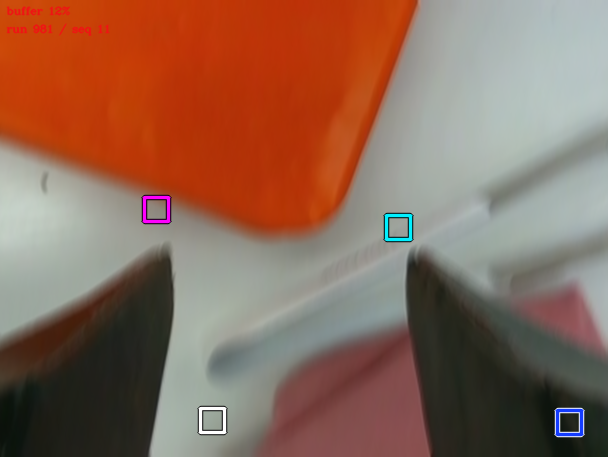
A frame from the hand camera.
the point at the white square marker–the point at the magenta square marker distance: 0.10 meters.
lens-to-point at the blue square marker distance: 0.07 meters.
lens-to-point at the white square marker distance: 0.28 meters.
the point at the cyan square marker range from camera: 0.29 meters.
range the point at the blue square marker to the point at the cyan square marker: 0.23 meters.
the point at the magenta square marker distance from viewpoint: 0.26 meters.
